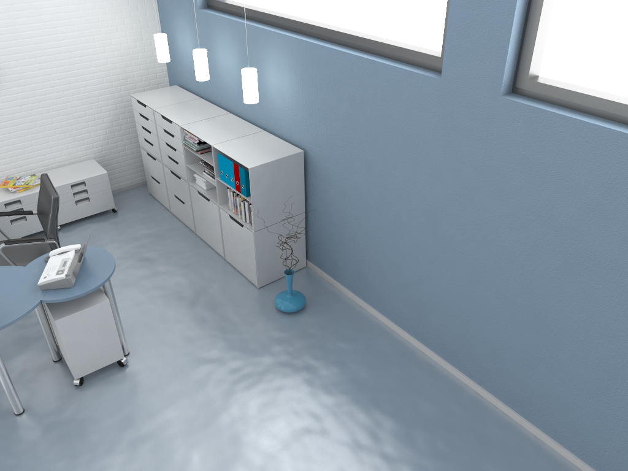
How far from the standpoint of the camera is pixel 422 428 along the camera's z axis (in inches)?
137

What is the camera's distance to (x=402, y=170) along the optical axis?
11.8 feet

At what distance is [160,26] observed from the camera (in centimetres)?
579

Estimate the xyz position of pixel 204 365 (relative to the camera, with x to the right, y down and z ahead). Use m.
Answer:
(-0.80, 0.95, 3.96)

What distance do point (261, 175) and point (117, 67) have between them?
2574 mm

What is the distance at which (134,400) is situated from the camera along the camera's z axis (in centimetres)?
369

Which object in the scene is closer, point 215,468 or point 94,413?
point 215,468

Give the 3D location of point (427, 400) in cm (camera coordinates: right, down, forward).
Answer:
(76, 111, 367)

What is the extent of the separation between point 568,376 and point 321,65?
2.59 meters

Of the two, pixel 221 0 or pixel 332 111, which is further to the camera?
pixel 221 0

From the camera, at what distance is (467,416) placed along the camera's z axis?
3553 millimetres

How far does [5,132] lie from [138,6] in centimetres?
183

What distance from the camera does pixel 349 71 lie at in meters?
3.68

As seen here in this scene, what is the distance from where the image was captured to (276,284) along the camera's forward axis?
4771mm

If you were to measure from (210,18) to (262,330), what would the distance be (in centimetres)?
284

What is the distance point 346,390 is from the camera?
3.74 meters

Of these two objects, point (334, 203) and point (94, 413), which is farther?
point (334, 203)

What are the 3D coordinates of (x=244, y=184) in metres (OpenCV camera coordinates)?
(-0.55, -0.40, 4.29)

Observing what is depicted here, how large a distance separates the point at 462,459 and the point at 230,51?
147 inches

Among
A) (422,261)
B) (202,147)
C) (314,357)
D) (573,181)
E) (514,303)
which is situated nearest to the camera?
(573,181)

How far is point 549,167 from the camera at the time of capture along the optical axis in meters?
2.74

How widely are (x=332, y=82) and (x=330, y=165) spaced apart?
2.13ft

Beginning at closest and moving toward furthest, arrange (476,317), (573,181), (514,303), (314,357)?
(573,181) < (514,303) < (476,317) < (314,357)
